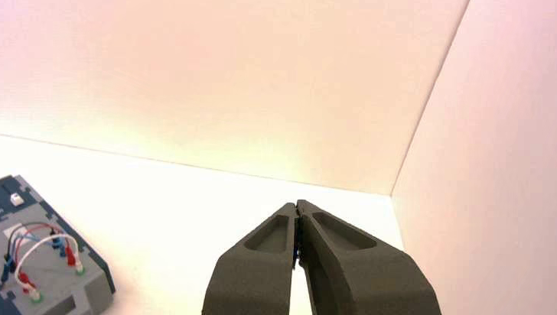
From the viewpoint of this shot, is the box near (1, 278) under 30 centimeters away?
No
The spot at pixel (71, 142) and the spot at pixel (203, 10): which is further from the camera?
The spot at pixel (71, 142)
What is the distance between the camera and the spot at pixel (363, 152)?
Approx. 75 centimeters
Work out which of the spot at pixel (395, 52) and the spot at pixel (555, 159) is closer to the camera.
The spot at pixel (555, 159)
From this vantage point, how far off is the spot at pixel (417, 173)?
Approx. 67 centimeters
